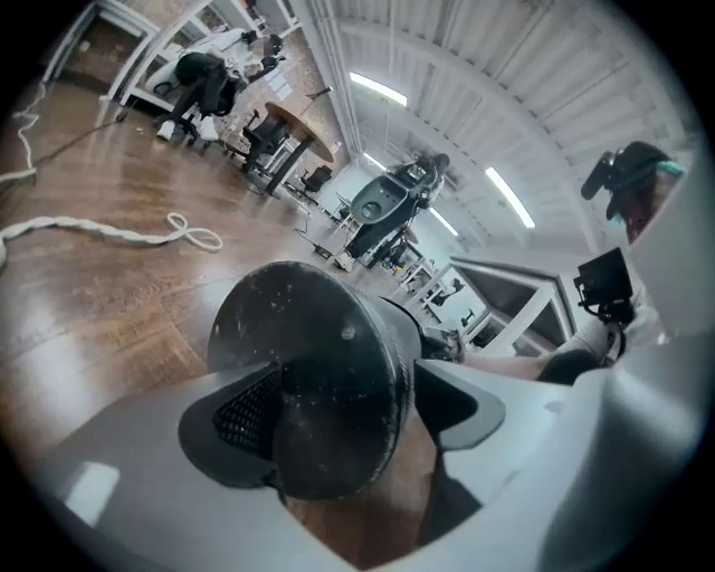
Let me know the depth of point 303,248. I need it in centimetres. 94.3 cm, roughly.
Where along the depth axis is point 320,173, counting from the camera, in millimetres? Estimated at 3747 mm.
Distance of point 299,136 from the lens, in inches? 57.8 in, roughly.
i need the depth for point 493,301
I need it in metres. About 1.315 m.
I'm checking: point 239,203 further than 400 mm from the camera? Yep.
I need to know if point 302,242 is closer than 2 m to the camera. Yep.
